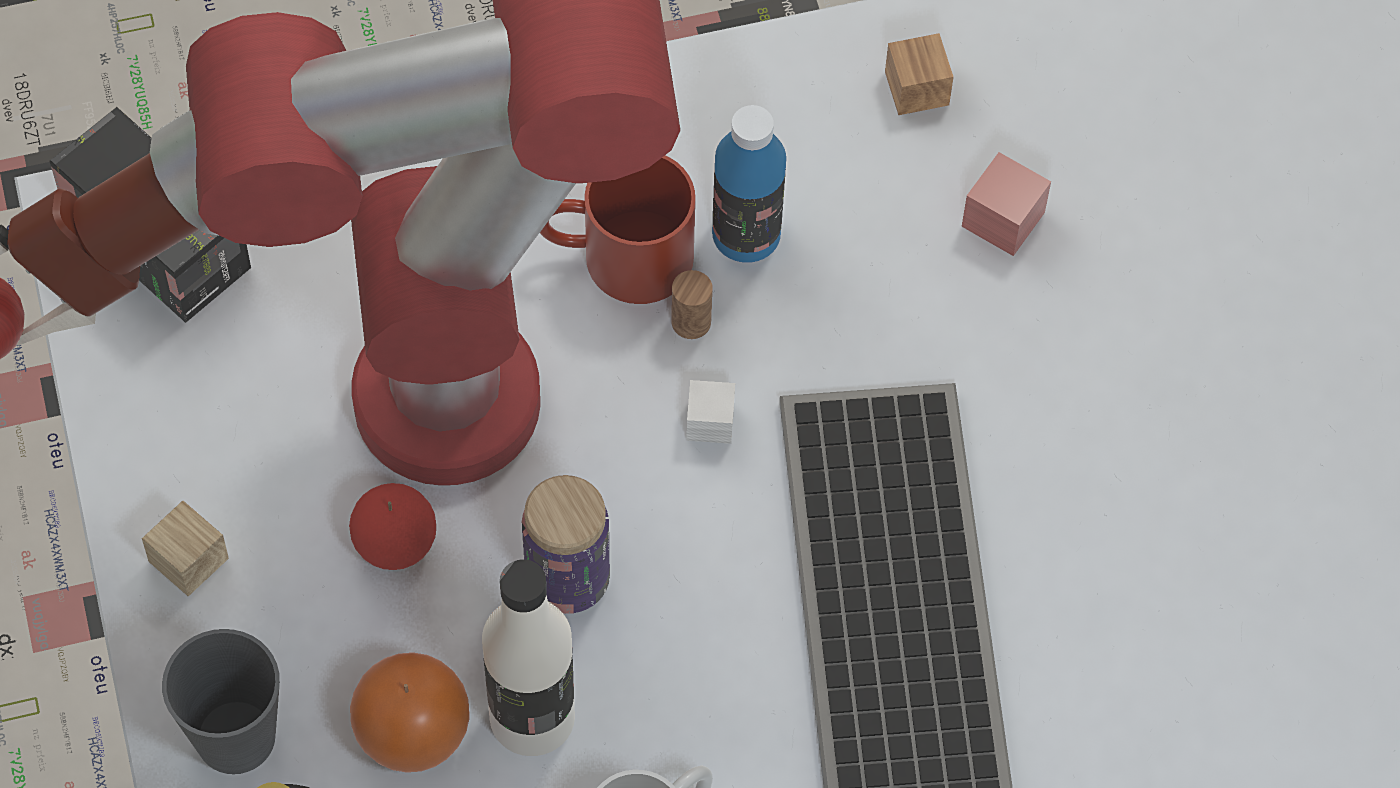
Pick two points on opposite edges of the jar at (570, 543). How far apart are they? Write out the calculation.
True span ≈ 5.9 cm
Edges: (523, 545), (608, 543)
Apparent span = √((608 − 523)² + (545 − 543)²) = 85 px
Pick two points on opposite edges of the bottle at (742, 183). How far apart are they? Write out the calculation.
True span ≈ 5.1 cm
Edges: (714, 182), (784, 185)
Apparent span = √((784 − 714)² + (185 − 182)²) = 70 px
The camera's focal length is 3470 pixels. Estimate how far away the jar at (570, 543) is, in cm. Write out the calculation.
Depth = focal length × true span / apparent span = 3470 × 5.9 / 85 = 240.9 cm
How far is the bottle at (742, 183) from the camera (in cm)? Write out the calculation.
Depth = focal length × true span / apparent span = 3470 × 5.1 / 70 = 252.8 cm
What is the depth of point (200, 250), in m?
2.524
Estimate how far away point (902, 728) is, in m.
2.424
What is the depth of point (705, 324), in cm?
257.1
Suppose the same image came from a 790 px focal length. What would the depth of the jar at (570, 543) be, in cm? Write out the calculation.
Depth = focal length × true span / apparent span = 790 × 5.9 / 85 = 54.8 cm
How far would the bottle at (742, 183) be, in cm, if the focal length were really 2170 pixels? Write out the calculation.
Depth = focal length × true span / apparent span = 2170 × 5.1 / 70 = 158.1 cm
